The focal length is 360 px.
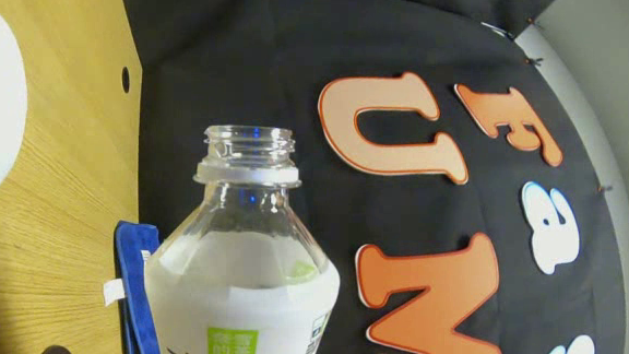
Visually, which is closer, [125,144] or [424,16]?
[125,144]

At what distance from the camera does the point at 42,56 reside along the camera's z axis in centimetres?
24.3

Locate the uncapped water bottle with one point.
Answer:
(242, 319)

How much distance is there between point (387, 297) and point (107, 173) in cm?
48.5

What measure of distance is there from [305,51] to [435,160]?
0.38m

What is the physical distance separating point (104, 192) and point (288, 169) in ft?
1.29

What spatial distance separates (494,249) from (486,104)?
45.1 centimetres

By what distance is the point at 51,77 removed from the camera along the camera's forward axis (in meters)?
0.26

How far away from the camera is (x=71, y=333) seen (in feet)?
0.72

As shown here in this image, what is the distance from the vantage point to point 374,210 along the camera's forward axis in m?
0.62

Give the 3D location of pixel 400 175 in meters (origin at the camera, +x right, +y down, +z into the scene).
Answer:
(0.165, -0.008, 0.663)

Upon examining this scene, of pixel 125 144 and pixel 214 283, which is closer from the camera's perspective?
pixel 214 283

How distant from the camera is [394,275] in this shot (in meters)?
0.56

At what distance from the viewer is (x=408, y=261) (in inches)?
22.96

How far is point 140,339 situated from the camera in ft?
1.14

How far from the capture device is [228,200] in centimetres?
9.0

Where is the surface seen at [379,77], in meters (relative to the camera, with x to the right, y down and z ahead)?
(0.158, -0.263, 0.774)

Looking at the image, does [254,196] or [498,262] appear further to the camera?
[498,262]
